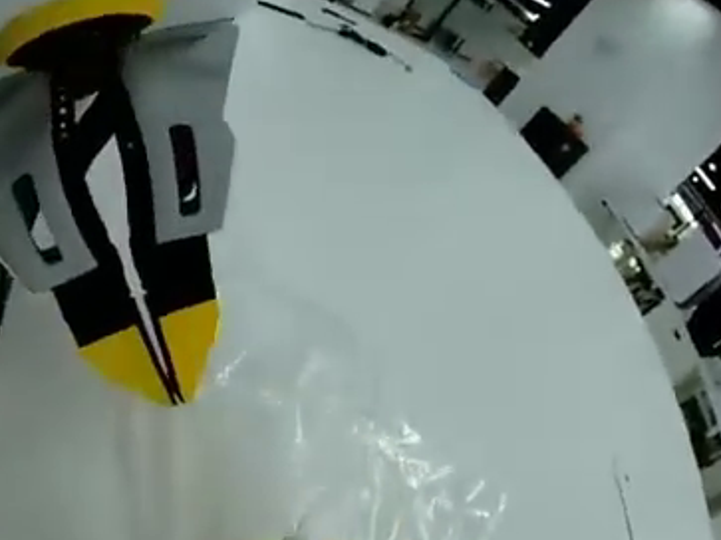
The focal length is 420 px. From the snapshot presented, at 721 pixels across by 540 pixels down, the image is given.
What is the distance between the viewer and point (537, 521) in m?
0.272

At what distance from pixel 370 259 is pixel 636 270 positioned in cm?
328.0

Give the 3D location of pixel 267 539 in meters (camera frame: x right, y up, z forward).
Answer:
(-0.041, -0.125, 0.163)

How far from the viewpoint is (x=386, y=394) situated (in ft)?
0.869

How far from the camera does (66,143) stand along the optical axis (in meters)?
0.091

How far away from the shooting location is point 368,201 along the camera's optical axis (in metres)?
0.412

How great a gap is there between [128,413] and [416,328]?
22.2 centimetres

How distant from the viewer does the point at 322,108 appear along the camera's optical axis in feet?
1.685

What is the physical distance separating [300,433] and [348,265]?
0.492 ft

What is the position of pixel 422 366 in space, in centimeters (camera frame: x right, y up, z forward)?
(4.6, -7.0, 30.2)

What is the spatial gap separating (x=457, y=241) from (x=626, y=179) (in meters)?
2.290

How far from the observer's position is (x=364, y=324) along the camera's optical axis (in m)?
0.295

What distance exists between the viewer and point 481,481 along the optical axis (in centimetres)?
26.4

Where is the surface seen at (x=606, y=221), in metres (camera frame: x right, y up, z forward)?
(1.512, 0.355, 2.252)

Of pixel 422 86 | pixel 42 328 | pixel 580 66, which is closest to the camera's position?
pixel 42 328

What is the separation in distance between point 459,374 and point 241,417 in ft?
0.619

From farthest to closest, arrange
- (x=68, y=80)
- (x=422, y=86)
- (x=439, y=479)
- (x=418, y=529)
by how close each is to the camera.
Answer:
(x=422, y=86)
(x=439, y=479)
(x=418, y=529)
(x=68, y=80)

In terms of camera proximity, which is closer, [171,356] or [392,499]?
[171,356]

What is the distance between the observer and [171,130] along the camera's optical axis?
0.100 metres

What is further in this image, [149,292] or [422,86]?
[422,86]

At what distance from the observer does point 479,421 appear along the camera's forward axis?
11.88 inches

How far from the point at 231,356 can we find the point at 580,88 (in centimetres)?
286.1

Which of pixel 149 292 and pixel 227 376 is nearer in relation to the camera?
pixel 149 292
